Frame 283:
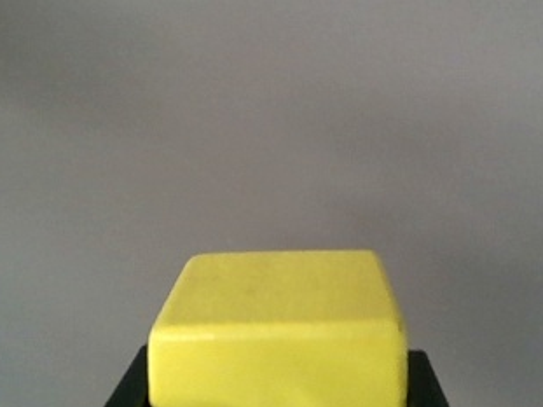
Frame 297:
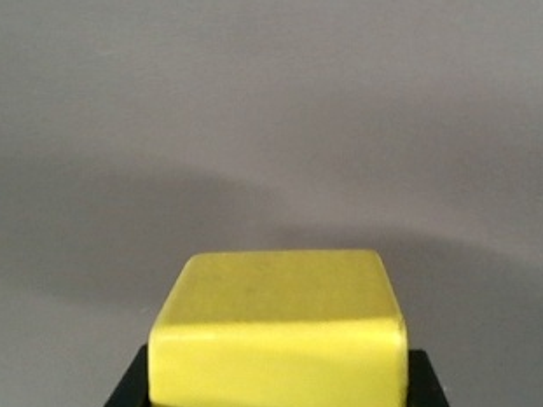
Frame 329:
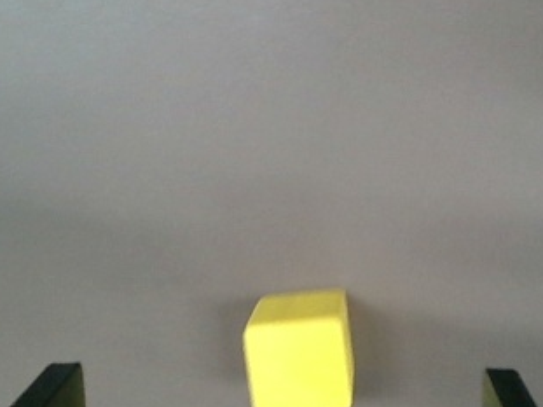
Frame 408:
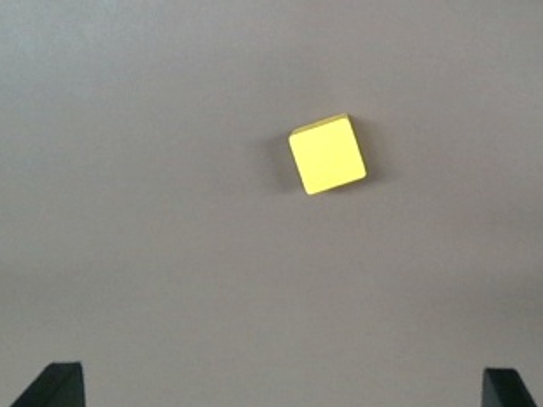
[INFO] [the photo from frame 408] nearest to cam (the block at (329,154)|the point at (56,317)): block at (329,154)
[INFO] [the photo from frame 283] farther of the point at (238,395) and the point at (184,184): point at (184,184)
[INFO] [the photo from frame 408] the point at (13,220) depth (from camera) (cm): 61.8
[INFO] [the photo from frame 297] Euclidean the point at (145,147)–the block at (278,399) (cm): 11.8
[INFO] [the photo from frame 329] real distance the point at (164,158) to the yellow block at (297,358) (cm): 13.4
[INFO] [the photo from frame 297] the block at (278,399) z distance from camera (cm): 13.8
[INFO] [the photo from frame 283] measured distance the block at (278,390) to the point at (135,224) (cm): 27.9
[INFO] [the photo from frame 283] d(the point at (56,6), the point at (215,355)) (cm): 28.3
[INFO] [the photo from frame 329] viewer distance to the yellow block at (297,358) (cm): 34.7
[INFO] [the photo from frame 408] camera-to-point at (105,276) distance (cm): 61.9
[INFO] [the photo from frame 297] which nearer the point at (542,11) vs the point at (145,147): point at (542,11)
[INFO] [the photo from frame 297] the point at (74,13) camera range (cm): 22.0
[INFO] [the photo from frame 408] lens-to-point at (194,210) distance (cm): 59.7
